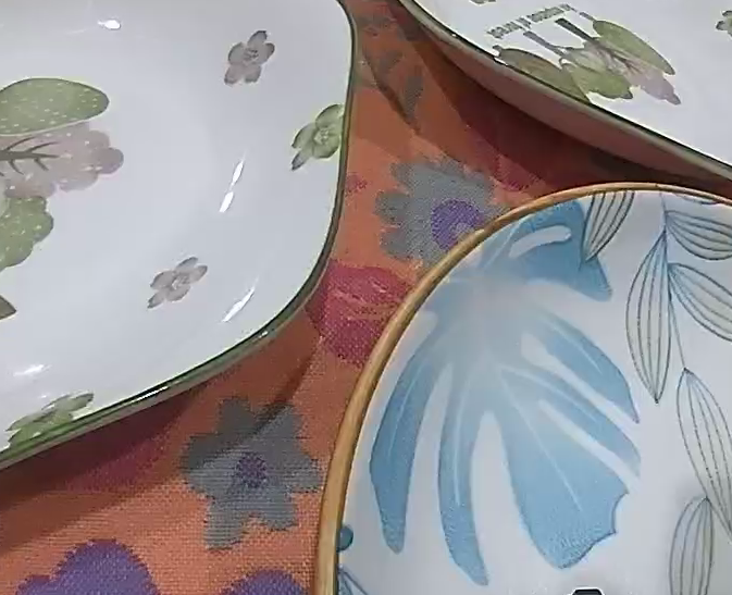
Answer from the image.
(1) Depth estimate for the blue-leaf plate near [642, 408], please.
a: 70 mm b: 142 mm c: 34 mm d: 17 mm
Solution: b: 142 mm
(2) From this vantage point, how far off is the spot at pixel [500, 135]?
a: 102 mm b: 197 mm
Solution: b: 197 mm
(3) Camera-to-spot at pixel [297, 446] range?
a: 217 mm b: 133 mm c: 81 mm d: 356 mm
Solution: b: 133 mm
